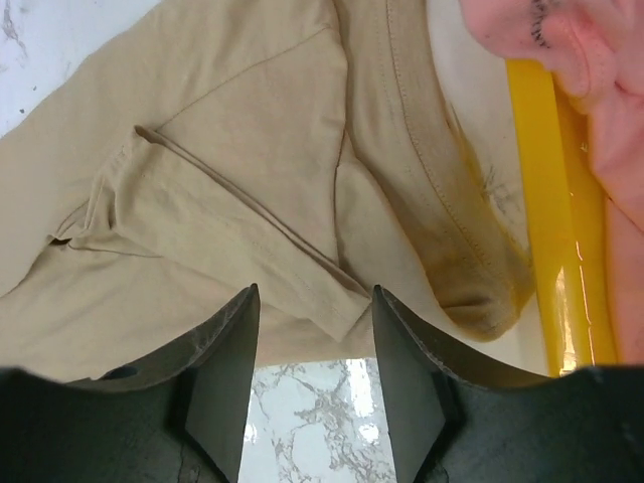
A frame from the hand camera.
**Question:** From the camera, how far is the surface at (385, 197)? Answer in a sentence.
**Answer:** Its depth is about 199 millimeters.

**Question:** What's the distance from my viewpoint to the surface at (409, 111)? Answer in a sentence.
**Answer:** It's 193 millimeters away.

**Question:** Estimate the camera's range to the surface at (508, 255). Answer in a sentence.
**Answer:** It's roughly 179 millimeters from the lens.

